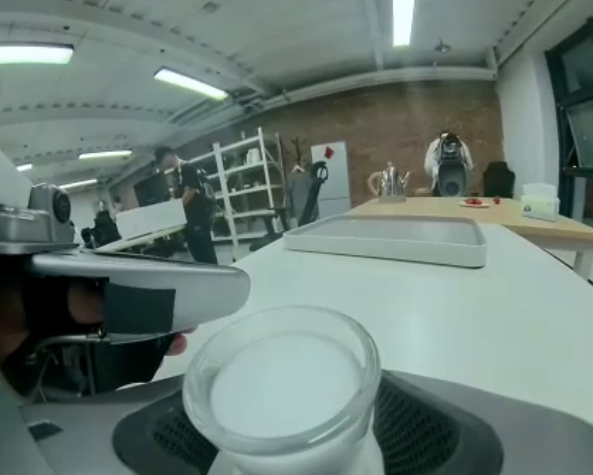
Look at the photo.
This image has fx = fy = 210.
### Does the tray near (386, 241) appear closer to the camera than pixel (146, 138) in this picture? (yes/no)
yes

### So how far away from us is pixel (240, 124) in this picture? A rough figure will do.
The photo places pixel (240, 124) at a depth of 4.2 m.

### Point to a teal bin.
I don't see any teal bin in this image.

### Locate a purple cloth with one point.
The camera can't see the purple cloth from here.

### How far from the camera would you say pixel (206, 125) is? A rough figure will do.
Measured from the camera, pixel (206, 125) is 4.2 m away.

